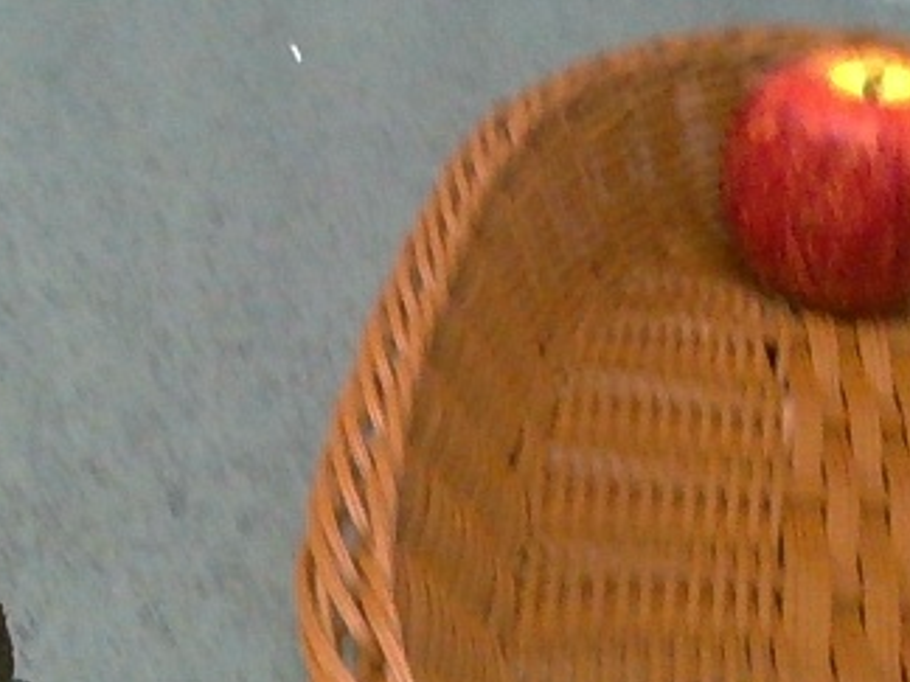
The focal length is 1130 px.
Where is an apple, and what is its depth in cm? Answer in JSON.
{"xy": [855, 144], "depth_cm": 29.4}
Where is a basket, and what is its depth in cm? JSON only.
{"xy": [650, 531], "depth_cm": 27.4}
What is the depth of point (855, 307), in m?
0.33
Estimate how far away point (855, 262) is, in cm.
30.7
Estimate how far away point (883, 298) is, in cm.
32.1
